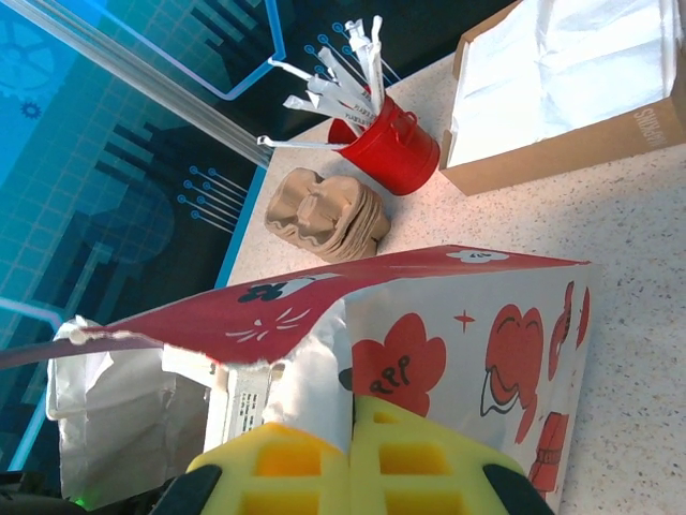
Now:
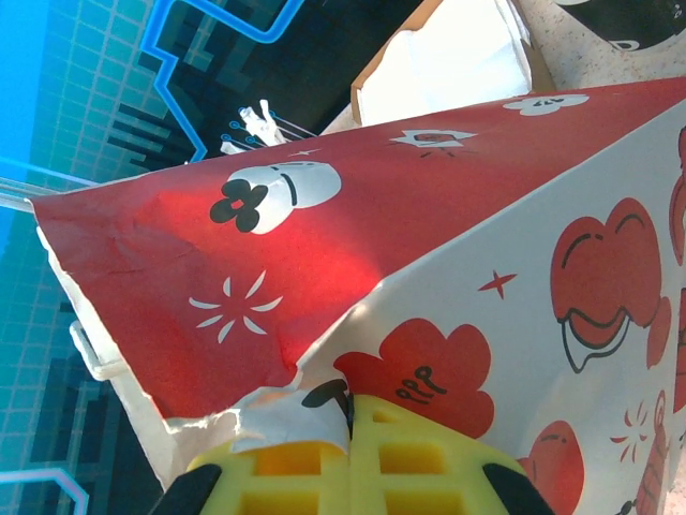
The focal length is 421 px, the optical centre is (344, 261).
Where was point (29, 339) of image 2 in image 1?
[59, 185]
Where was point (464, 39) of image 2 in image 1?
[607, 22]
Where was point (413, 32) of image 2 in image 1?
out of view
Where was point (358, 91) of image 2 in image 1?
[466, 44]
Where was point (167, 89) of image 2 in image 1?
out of view
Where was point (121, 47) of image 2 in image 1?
out of view
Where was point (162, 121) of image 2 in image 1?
[252, 10]
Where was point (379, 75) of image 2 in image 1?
[496, 34]
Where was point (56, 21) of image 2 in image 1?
out of view
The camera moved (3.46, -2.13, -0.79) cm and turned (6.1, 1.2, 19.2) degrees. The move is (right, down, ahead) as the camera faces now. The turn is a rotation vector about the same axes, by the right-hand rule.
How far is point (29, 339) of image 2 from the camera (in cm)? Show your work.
Match in image 1: (59, 185)
Lens distortion: small
With the camera's turn undone = (59, 185) rotated by (-6.1, -1.2, -19.2) degrees = (45, 329)
Disparity in x = 45 - 29 = 16 px
Pixels from centre = 45 - 344 = -299 px
Depth = (focal length * move right - pixels from centre * move ahead) / disparity = (421 * 3.46 - (-299) * (-0.79)) / 16 = (1456.66 - 236.21) / 16 = 1220.45 / 16 = 76.3 cm
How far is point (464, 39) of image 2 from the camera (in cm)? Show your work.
Match in image 1: (607, 22)
Lens distortion: small
With the camera's turn undone = (607, 22) rotated by (-6.1, -1.2, -19.2) degrees = (501, 15)
Disparity in x = 501 - 464 = 37 px
Pixels from centre = 501 - 344 = 157 px
Depth = (focal length * move right - pixels from centre * move ahead) / disparity = (421 * 3.46 - 157 * (-0.79)) / 37 = (1456.66 - (-124.03)) / 37 = 1580.69 / 37 = 42.7 cm
